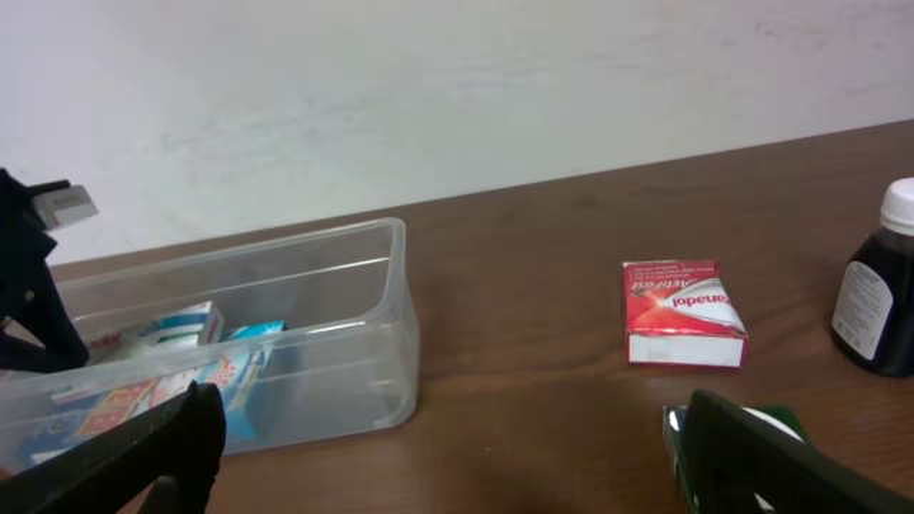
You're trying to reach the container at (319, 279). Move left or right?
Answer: left
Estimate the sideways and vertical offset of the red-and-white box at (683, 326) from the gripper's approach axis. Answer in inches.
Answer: right by 5.7; down by 3.6
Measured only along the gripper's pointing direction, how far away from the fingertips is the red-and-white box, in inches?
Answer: 7.0
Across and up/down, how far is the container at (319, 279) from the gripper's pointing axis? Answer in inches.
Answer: left by 4.2; down by 3.9
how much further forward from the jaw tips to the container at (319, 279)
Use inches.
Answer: 9.9
